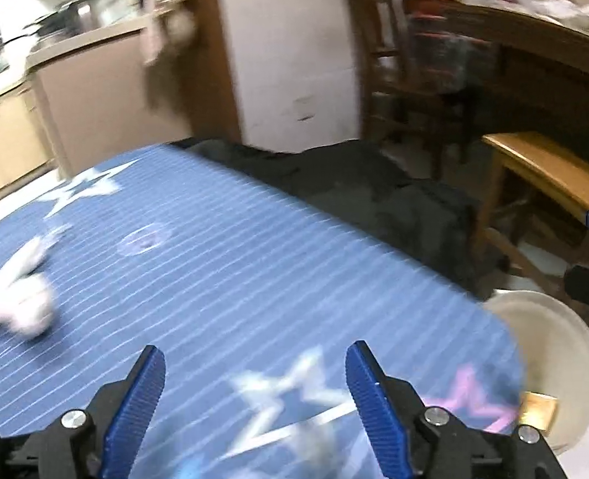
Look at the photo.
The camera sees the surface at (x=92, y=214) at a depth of thirty-three centimetres.
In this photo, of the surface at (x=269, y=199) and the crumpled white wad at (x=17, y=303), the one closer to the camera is the crumpled white wad at (x=17, y=303).
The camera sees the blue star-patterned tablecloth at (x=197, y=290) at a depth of twenty-three centimetres.
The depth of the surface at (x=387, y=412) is eight centimetres.
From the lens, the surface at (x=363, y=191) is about ninety-three centimetres away.
